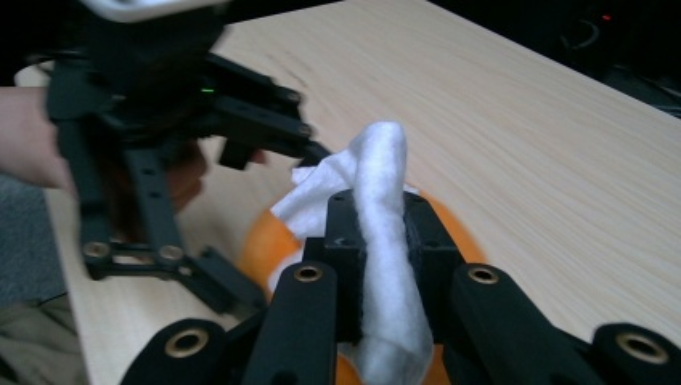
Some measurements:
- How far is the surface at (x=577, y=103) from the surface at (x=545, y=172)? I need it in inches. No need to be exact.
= 6
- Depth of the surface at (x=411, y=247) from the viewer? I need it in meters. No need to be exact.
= 0.08
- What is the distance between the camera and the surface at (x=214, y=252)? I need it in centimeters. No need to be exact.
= 13
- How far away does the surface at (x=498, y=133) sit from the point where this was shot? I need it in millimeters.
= 361
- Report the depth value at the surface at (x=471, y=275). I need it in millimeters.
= 69
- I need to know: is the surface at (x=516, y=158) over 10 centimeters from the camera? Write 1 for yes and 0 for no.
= 1
